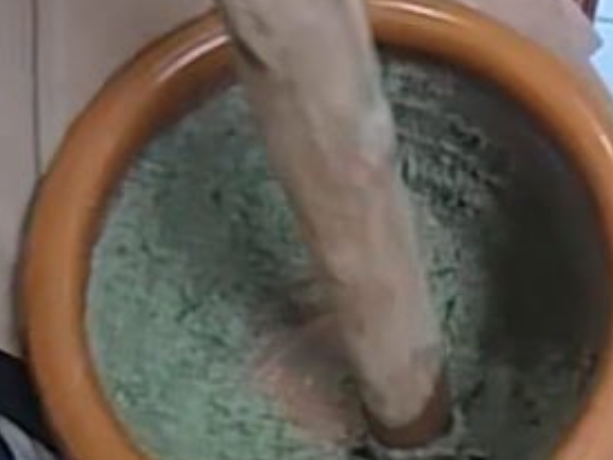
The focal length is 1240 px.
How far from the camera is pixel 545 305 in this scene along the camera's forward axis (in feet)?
1.99

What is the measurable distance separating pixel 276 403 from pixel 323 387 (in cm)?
2.4

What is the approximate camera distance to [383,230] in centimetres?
41.4

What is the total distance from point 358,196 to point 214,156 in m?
0.22

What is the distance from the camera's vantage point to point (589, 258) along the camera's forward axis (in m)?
0.57

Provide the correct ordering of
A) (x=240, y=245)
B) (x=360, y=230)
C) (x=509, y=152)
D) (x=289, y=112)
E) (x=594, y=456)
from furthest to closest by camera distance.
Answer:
(x=240, y=245) > (x=509, y=152) > (x=594, y=456) > (x=360, y=230) > (x=289, y=112)

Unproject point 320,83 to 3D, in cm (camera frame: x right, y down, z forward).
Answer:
(0.4, -4.1, 34.9)

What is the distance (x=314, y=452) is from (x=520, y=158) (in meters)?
0.17

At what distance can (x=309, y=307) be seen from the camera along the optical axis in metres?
0.64

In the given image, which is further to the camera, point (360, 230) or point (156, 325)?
point (156, 325)

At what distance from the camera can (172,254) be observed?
2.036 ft

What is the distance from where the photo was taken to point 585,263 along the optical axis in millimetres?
576

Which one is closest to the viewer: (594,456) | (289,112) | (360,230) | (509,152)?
(289,112)

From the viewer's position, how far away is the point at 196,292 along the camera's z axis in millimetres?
613

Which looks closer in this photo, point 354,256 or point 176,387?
point 354,256

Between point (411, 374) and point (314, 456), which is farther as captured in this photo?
point (314, 456)

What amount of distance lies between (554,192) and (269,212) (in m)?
0.15

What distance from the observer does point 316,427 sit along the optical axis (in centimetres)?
60.8

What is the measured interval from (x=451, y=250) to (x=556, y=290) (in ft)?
0.21

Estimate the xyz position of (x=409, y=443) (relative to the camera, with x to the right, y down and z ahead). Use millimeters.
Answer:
(46, 95, 549)

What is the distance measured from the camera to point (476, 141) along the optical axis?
1.937 ft

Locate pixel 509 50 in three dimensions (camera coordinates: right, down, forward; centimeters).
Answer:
(8.3, -7.3, 50.8)

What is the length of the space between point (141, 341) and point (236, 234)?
83mm
